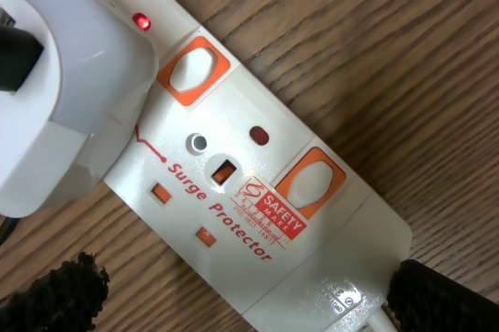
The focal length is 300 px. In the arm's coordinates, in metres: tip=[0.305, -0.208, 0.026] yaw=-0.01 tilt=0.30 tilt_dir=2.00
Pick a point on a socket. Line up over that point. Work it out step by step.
Socket: at (330, 249)
Going straight down, the gripper lands at: (255, 261)
Gap right in the picture ~ 0.025 m
Gap up in the picture ~ 0.005 m
Picture right, in the arm's axes = (cos(yaw), sin(yaw)) = (cos(-0.01), sin(-0.01)) = (1.000, -0.010)
Picture up, in the arm's axes = (-sin(yaw), cos(yaw)) = (0.010, 1.000)
Move = gap right * picture right + gap up * picture up = 0.025 * (1.000, -0.010) + 0.005 * (0.010, 1.000) = (0.025, 0.005) m
New position = tip + move = (0.305, -0.208) + (0.025, 0.005) = (0.330, -0.203) m
Length of the move = sqrt(0.025**2 + 0.005**2) = 0.025 m
Lined up before moving (within 0.02 m)? 0.025 >= 0.02, so no
